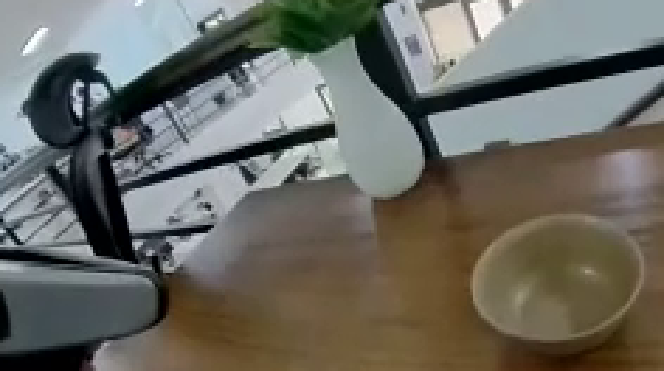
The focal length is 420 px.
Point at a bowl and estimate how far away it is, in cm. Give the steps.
Location: (558, 282)
Endpoints: (505, 335), (615, 225)
Span in pixels = √((615 - 505)² + (335 - 225)²) = 156 px
True span ≈ 11.6 cm
Distance = focal length · true span / span in pixels = 420 · 11.6 / 156 = 31.2 cm
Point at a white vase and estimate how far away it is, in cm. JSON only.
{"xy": [384, 153], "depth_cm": 52.8}
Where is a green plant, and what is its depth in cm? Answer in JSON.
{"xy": [313, 9], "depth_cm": 41.8}
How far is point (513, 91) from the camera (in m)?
0.590
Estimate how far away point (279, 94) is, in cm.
586.5
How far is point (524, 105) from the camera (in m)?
2.169
